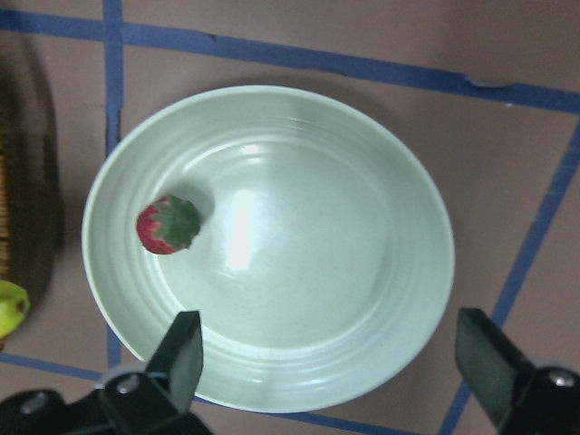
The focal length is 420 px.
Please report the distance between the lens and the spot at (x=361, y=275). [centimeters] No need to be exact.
approximately 24 centimetres
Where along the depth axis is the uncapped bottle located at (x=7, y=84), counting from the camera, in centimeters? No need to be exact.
not in the image
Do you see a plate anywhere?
yes
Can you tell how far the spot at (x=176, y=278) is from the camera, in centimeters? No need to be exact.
approximately 26 centimetres
